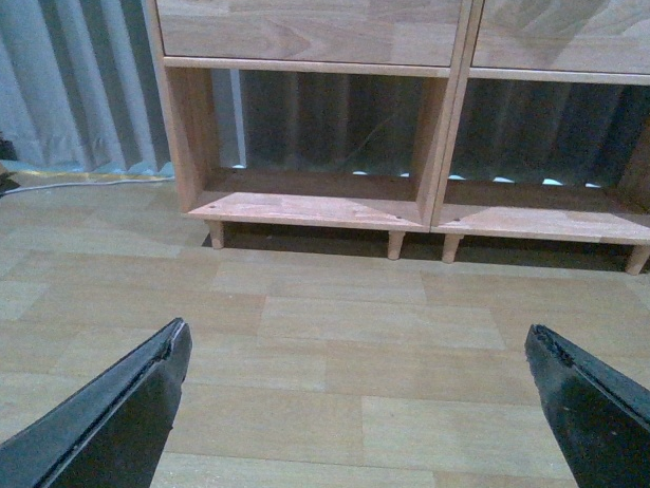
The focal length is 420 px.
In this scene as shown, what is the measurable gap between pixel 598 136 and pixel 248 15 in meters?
0.962

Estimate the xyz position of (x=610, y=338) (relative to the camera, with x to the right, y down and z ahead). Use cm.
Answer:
(58.0, 19.3, 85.5)

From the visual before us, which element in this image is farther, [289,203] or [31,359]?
[289,203]

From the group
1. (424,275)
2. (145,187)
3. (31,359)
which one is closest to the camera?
(31,359)

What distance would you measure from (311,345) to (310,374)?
0.069m

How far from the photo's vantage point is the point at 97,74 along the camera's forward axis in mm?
1168

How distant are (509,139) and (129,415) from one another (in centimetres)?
125.8

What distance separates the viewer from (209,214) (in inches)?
39.70

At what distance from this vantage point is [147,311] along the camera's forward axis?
869 millimetres

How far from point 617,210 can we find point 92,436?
128.5 cm

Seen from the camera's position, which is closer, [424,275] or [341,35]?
[341,35]

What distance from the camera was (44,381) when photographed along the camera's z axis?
713mm

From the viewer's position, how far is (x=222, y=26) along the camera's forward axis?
0.785 meters

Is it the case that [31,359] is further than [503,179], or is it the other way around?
[503,179]

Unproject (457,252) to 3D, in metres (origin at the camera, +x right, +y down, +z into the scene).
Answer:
(0.343, 0.024, 1.100)

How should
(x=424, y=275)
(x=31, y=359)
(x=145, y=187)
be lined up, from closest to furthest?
(x=31, y=359) → (x=424, y=275) → (x=145, y=187)

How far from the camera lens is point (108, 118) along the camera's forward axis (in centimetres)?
125.0

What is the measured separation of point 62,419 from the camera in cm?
6.7

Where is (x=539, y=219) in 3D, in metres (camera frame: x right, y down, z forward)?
(0.526, -0.061, 1.037)

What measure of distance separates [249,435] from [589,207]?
99.5 centimetres

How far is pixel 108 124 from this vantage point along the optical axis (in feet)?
4.138

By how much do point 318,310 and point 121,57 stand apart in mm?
870

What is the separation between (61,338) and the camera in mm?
797
